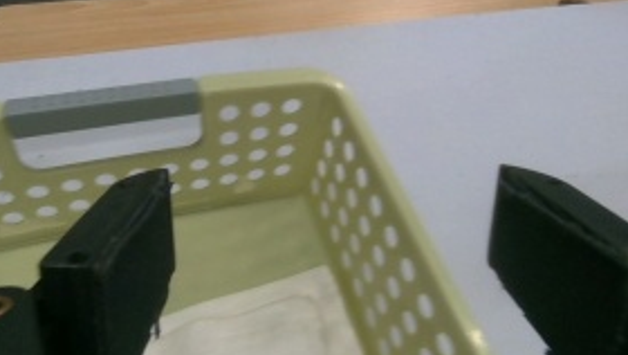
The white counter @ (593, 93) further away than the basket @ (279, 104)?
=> Yep
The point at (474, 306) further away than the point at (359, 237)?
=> Yep
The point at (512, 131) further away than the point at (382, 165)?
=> Yep
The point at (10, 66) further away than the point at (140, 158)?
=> Yep
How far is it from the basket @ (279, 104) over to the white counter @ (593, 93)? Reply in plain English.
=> Around 28.2 centimeters, point to point.
